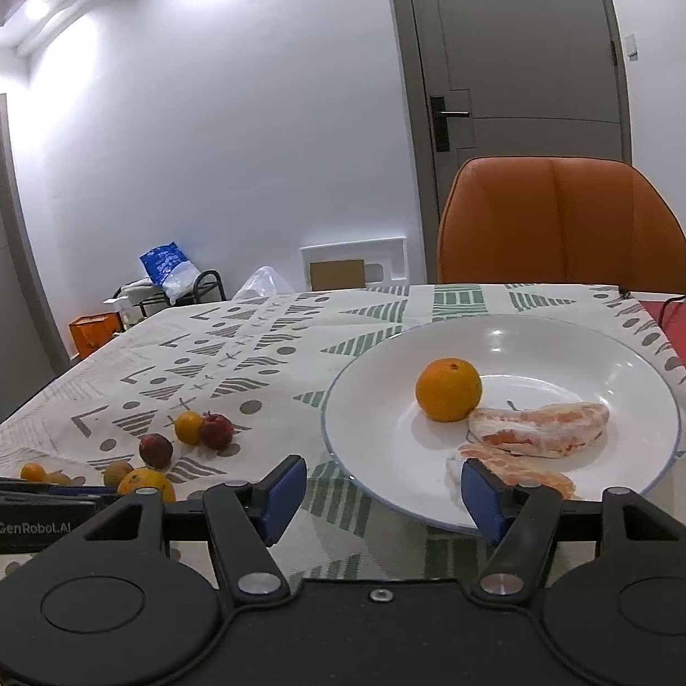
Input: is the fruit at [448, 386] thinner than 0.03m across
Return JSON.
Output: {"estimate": false}
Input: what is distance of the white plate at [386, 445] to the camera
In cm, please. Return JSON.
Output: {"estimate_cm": 24}
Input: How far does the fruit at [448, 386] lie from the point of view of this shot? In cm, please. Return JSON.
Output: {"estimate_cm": 25}
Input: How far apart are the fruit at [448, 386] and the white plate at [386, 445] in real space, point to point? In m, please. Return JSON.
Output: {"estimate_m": 0.05}
